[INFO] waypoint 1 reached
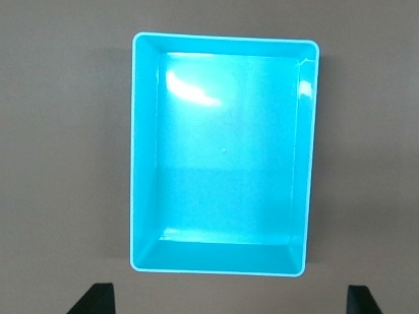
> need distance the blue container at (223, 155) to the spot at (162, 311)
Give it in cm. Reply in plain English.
The spot at (162, 311) lies at a distance from the blue container at (223, 155) of about 28.2 cm.
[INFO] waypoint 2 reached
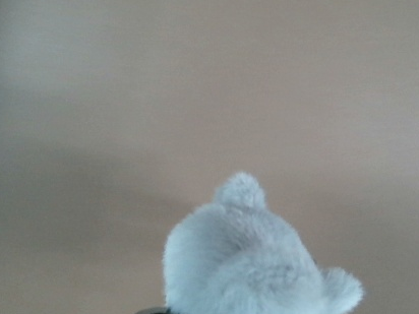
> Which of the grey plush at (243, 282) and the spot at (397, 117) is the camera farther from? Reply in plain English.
Looking at the grey plush at (243, 282) and the spot at (397, 117), the one further back is the spot at (397, 117).
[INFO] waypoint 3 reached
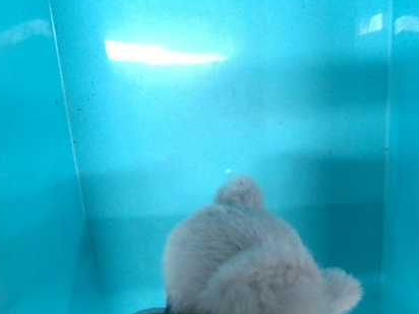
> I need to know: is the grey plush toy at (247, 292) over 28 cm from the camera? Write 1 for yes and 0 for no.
0
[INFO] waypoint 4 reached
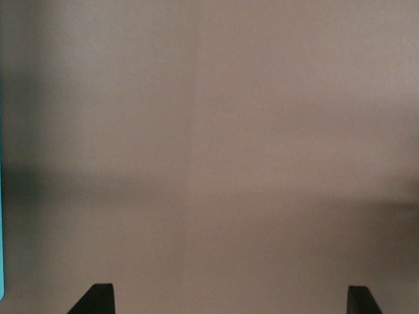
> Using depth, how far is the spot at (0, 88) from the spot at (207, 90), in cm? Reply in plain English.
The actual distance between the spot at (0, 88) and the spot at (207, 90) is close to 18.3 cm.
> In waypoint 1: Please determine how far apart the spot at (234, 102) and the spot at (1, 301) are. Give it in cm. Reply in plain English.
The real-world distance between the spot at (234, 102) and the spot at (1, 301) is approximately 50.6 cm.
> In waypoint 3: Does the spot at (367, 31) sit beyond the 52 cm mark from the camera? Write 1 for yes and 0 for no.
0
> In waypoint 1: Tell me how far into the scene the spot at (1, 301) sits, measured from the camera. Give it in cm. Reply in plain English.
The distance from the camera to the spot at (1, 301) is 69.1 cm.
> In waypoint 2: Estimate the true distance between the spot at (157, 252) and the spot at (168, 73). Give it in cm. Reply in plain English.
The spot at (157, 252) and the spot at (168, 73) sit about 15.3 cm from each other.
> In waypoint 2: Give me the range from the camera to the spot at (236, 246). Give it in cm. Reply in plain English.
Seen from the camera, the spot at (236, 246) lies at a depth of 13.0 cm.
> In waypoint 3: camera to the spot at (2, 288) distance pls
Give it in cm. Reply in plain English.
Along the camera's viewing axis, the spot at (2, 288) is 21.9 cm out.
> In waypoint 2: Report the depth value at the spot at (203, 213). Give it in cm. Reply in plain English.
The spot at (203, 213) sits 15.0 cm from the camera.
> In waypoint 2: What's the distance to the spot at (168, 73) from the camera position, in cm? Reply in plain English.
The range from the camera to the spot at (168, 73) is 33.3 cm.
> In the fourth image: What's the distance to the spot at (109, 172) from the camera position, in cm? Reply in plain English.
The spot at (109, 172) is at a depth of 38.3 cm.
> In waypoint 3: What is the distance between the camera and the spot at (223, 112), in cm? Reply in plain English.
The spot at (223, 112) appears at a camera distance of 27.0 cm.
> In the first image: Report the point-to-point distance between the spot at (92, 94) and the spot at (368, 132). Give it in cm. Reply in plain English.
As the crow flies, the spot at (92, 94) to the spot at (368, 132) is 43.9 cm.
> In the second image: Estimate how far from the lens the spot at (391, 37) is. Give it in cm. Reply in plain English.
The depth of the spot at (391, 37) is 32.3 cm.
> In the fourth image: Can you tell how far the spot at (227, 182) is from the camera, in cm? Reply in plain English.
The range from the camera to the spot at (227, 182) is 38.0 cm.
